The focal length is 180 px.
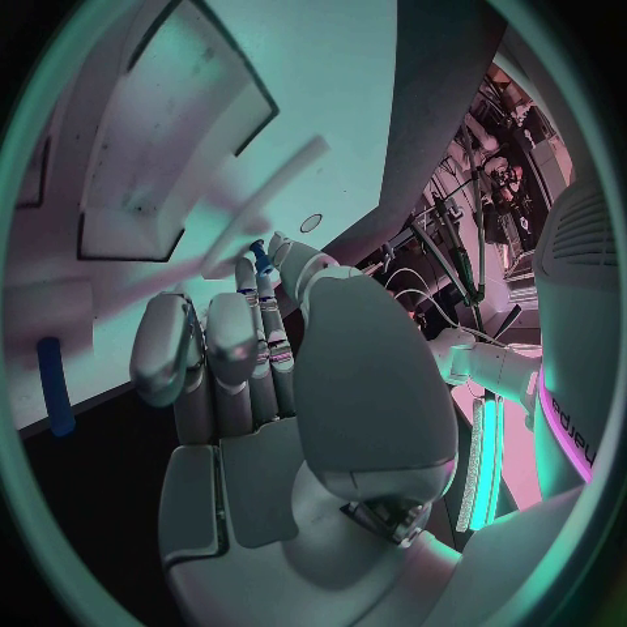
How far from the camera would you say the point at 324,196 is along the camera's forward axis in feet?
0.42

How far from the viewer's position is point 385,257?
4.026 ft

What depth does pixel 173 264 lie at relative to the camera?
0.09 m

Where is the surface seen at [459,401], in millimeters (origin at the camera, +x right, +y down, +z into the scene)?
(1896, 902, 1628)

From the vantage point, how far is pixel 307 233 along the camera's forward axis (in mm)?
162

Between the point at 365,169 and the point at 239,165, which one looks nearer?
the point at 239,165

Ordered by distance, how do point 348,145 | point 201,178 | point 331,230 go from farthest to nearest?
point 331,230, point 348,145, point 201,178

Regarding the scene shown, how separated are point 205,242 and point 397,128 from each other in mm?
156

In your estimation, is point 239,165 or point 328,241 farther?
point 328,241

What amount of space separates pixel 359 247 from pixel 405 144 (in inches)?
11.20

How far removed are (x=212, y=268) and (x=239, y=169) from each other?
0.220 feet

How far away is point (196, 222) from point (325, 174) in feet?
0.28

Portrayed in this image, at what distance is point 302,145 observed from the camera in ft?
0.25

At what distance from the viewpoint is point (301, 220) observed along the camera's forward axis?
135 mm

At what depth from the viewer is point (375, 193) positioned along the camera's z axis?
0.18 m

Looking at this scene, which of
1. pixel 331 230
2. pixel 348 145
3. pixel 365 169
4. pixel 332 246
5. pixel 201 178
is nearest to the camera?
pixel 201 178

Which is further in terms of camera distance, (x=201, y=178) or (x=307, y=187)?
(x=307, y=187)

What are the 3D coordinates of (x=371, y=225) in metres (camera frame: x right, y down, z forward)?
(0.115, -0.127, 0.294)

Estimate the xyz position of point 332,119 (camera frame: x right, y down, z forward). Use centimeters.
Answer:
(1.2, -8.0, 7.0)

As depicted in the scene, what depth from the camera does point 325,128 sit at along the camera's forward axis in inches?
2.89

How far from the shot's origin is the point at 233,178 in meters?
0.07

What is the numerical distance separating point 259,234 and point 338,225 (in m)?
0.11

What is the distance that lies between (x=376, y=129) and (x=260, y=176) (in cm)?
8.4
